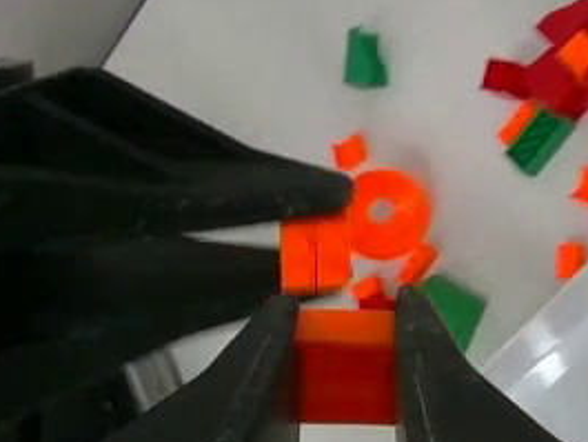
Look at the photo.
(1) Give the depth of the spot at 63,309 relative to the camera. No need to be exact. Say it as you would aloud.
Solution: Twenty centimetres
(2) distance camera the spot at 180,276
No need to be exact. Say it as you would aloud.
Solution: Twenty-one centimetres
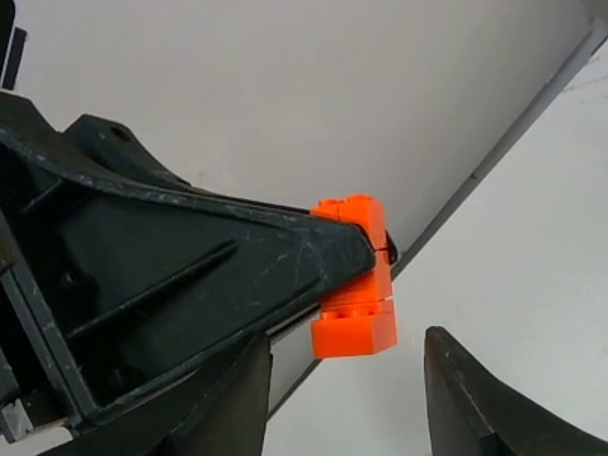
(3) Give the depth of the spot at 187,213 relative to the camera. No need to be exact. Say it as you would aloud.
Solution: Sixteen centimetres
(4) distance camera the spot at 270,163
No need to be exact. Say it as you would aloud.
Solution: Sixty-three centimetres
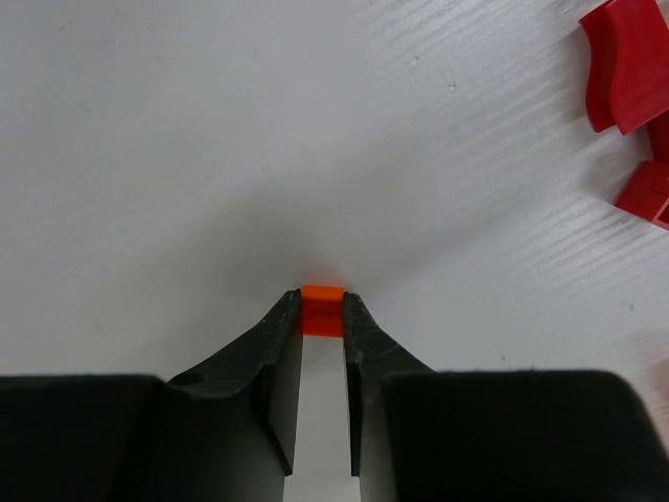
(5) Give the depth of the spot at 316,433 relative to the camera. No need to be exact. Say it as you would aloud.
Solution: Seventeen centimetres
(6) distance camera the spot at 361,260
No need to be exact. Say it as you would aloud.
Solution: Fifteen centimetres
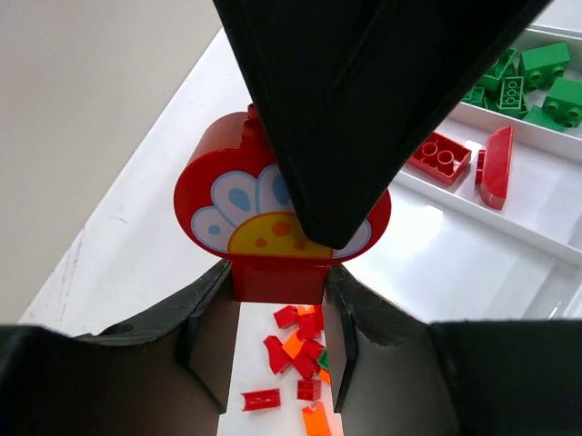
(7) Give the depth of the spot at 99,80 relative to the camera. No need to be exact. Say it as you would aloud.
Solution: Forty-four centimetres
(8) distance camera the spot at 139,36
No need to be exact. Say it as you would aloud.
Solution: Forty-five centimetres
